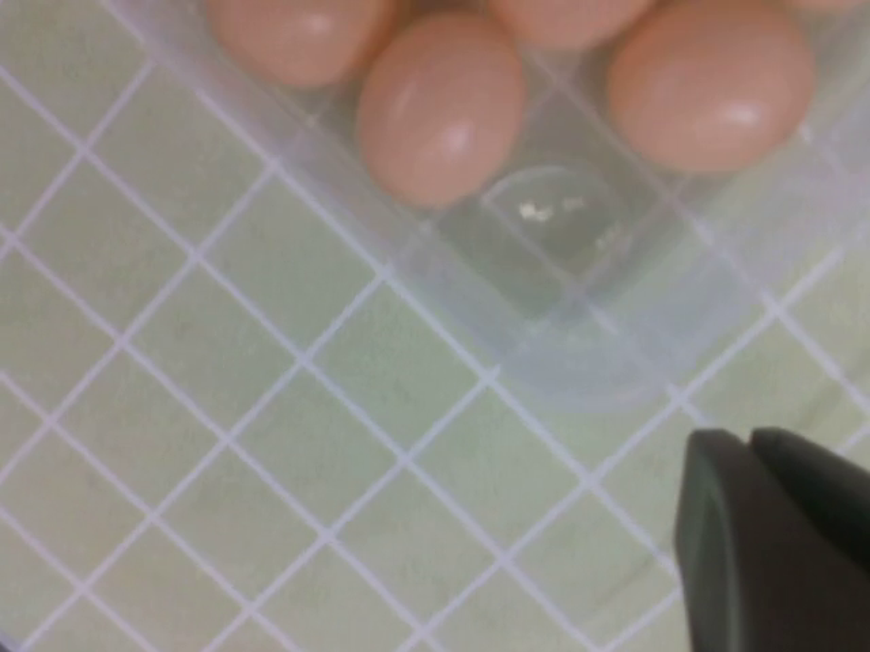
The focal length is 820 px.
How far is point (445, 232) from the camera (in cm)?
26.5
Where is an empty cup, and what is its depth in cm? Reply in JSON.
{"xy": [549, 231], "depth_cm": 26.2}
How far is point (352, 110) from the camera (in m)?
0.25
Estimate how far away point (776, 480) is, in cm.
9.7
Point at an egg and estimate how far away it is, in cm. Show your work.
Position in the image: (439, 109)
Edges: (374, 62), (510, 147)
Span in pixels = sqrt((510 - 374)^2 + (147 - 62)^2) = 160 px
Actual span: about 4.5 cm
Depth = focal length * actual span / span in pixels = 820 * 4.5 / 160 = 23.1 cm
